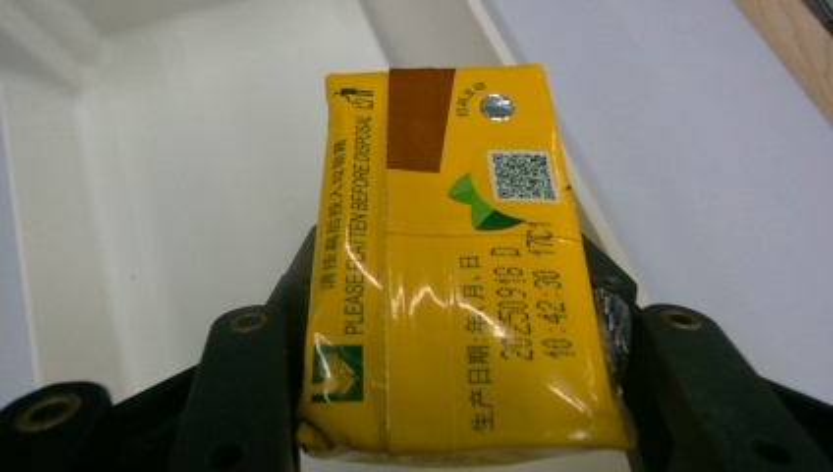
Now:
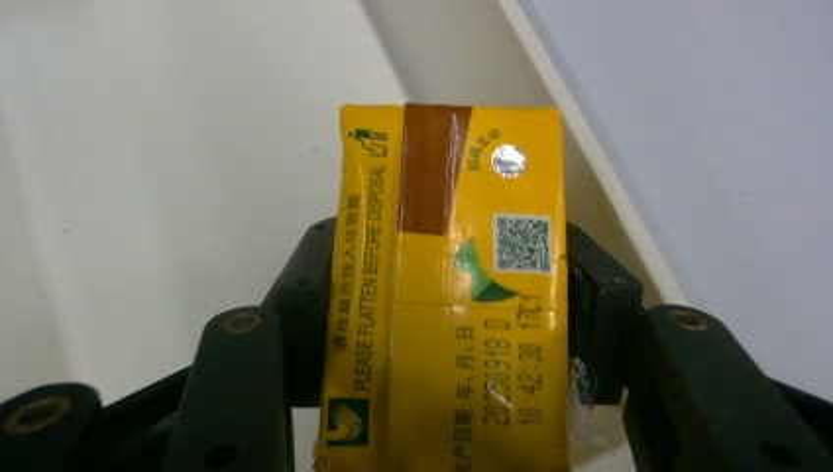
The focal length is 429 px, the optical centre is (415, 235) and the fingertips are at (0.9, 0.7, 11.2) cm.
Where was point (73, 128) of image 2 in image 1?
[143, 180]
